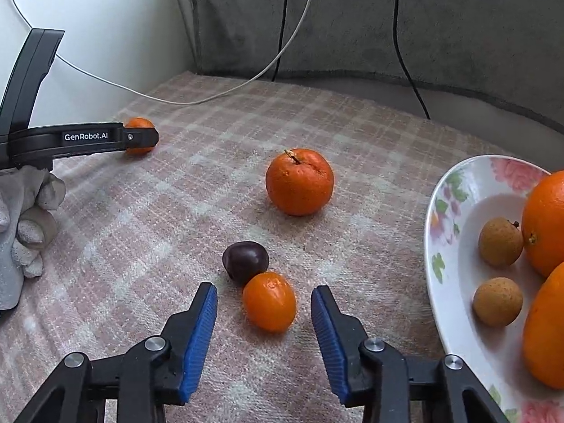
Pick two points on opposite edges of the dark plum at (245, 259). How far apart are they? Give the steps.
Real size: about 2.3 cm
Endpoints: (227, 273), (263, 247)
Apparent size = sqrt((263 - 227)^2 + (273 - 247)^2) = 44 px
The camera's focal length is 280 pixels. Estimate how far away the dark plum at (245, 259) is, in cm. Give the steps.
Depth = focal length * real size / apparent size = 280 * 2.3 / 44 = 14.6 cm
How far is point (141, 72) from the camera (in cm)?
34.5
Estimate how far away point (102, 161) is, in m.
0.258
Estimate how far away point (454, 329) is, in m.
0.084
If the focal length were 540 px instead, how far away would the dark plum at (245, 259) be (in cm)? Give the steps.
Depth = focal length * real size / apparent size = 540 * 2.3 / 44 = 28.2 cm
